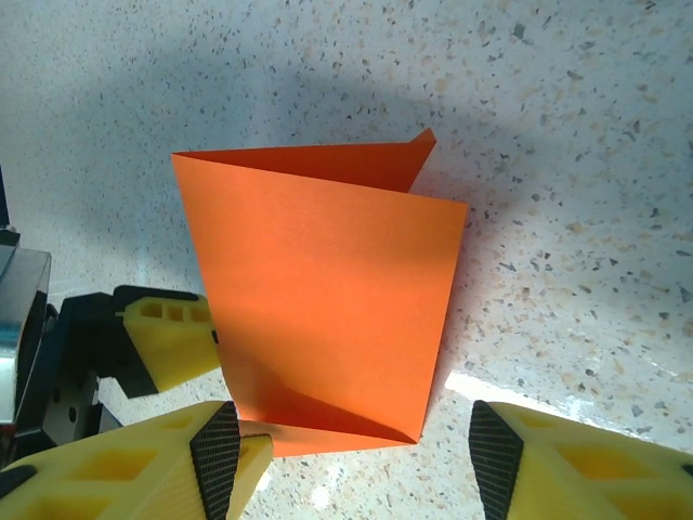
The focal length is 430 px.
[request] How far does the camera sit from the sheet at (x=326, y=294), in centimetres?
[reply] I'd say 14.7 cm.
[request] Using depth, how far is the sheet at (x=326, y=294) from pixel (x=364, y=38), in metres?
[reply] It comes to 0.095 m.
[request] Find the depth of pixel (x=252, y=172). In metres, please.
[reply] Around 0.130 m.
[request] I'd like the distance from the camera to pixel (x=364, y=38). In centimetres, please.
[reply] The depth is 15.5 cm.
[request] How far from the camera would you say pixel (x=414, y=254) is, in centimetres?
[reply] Close to 12.6 cm.
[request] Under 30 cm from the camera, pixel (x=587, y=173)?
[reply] yes
